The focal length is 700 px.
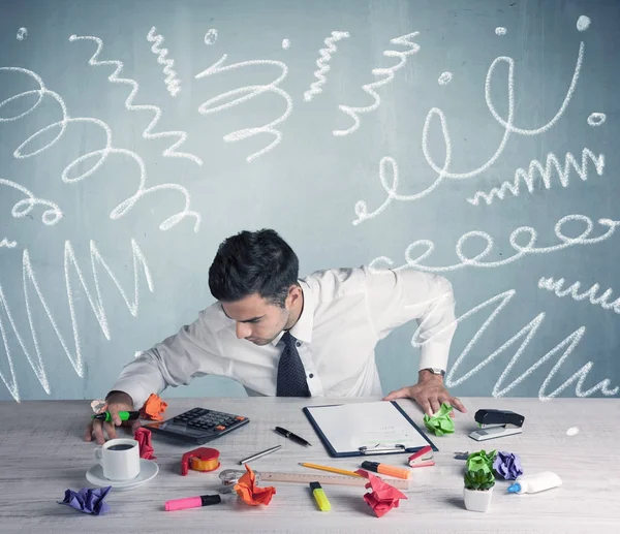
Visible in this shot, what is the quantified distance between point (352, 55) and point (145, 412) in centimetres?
200

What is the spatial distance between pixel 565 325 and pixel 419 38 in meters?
1.46

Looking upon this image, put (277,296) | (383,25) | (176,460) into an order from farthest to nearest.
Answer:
(383,25) > (277,296) > (176,460)

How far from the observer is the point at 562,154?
10.4 ft

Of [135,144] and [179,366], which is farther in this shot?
[135,144]

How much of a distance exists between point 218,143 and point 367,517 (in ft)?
7.26

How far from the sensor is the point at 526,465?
57.1 inches

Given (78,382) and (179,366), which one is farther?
(78,382)

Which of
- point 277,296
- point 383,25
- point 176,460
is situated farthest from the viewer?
point 383,25

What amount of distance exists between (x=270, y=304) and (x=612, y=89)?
208 centimetres

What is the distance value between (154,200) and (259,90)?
0.68 metres

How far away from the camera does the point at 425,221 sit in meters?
3.18

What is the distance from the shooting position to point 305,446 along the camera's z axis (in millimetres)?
1557

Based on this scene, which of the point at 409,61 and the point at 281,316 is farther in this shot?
the point at 409,61

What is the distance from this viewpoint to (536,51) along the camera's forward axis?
10.2 feet

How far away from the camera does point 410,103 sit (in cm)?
315

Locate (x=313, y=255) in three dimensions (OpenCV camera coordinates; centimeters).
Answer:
(2, -5, 320)

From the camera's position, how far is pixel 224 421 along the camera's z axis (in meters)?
1.65

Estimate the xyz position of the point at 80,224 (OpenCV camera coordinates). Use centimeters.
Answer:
(-104, -19, 318)

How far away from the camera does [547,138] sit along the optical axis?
314cm

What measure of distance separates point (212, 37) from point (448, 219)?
1.33 meters

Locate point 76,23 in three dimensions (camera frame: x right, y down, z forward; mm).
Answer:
(-1026, -1074, 3104)

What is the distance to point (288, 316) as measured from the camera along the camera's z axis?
2049 millimetres
